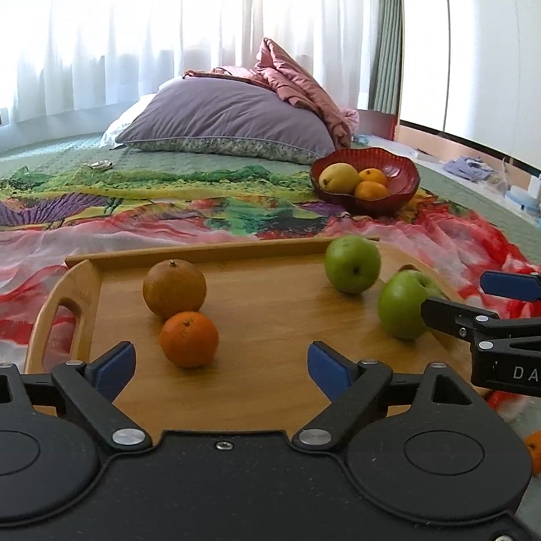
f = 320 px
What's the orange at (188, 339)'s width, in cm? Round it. Around 4 cm.
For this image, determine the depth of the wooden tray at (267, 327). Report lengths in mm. Around 254 mm.
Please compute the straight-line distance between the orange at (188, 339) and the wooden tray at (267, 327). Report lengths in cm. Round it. Around 8 cm.
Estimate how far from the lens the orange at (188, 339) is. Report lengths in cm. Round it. Around 20 cm.
